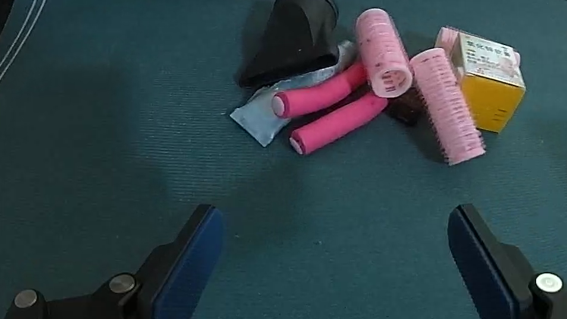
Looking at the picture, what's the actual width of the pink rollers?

2.4 cm

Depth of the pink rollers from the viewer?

20.7 cm

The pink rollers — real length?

7.1 cm

